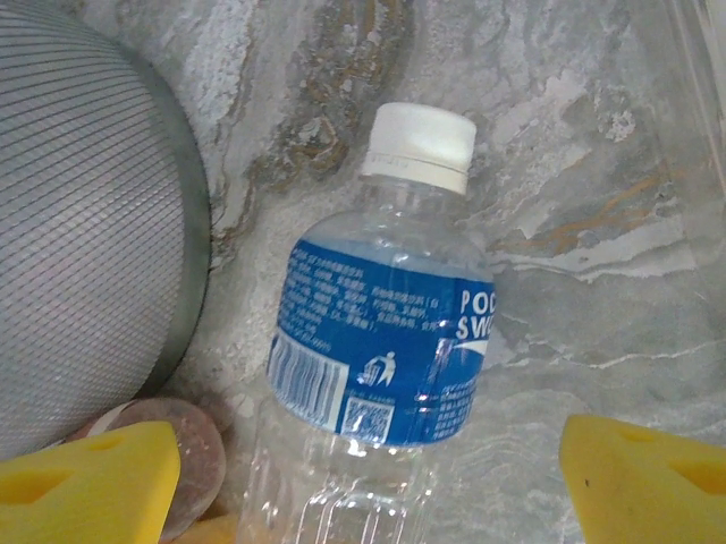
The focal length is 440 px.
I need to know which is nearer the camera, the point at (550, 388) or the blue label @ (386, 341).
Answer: blue label @ (386, 341)
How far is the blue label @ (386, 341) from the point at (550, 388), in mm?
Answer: 74
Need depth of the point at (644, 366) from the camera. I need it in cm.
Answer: 13.8
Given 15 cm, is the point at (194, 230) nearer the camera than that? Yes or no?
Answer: no
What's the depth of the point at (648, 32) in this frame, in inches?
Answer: 5.2
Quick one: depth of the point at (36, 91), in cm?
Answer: 14.4
